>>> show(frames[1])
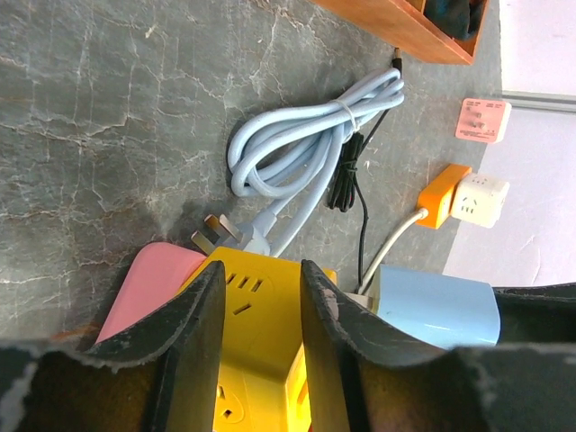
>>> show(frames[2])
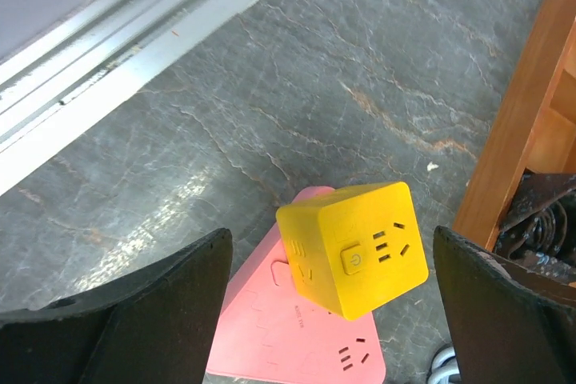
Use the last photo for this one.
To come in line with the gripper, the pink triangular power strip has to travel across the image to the right.
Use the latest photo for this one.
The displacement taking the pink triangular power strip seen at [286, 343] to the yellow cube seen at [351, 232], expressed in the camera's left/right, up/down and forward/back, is 0.038 m right, 0.075 m up and 0.044 m back.
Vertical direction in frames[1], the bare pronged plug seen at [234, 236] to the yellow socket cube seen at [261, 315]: down.
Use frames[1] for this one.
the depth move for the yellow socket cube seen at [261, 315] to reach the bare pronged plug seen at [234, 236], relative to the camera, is farther
